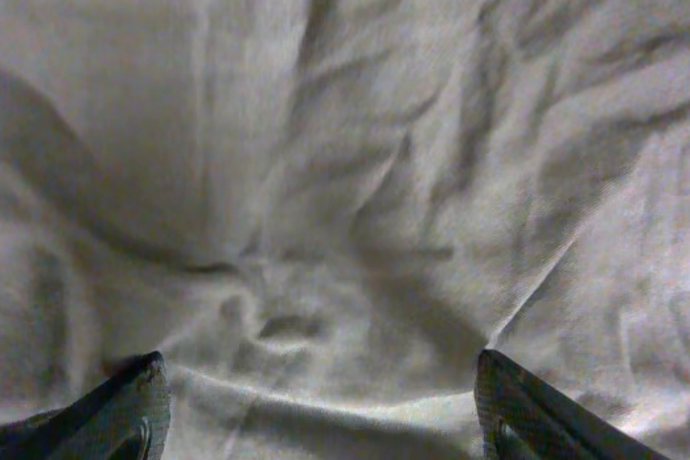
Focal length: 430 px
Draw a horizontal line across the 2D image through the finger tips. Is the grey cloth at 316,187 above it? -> yes
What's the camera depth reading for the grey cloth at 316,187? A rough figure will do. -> 4 inches
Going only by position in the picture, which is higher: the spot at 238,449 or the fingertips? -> the fingertips
